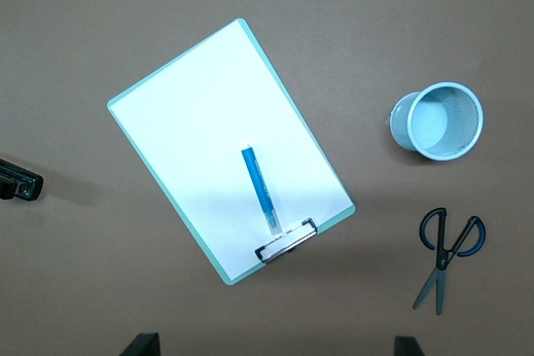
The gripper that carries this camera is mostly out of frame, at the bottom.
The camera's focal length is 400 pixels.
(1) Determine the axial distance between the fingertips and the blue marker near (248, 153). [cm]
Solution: Approx. 39.2cm
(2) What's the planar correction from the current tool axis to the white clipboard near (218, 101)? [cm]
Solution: Left 10.7cm and up 15.2cm
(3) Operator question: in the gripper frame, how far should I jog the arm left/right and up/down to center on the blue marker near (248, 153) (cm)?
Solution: Left 6.5cm and up 8.0cm
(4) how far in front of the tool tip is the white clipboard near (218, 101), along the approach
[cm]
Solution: Approx. 40.3cm
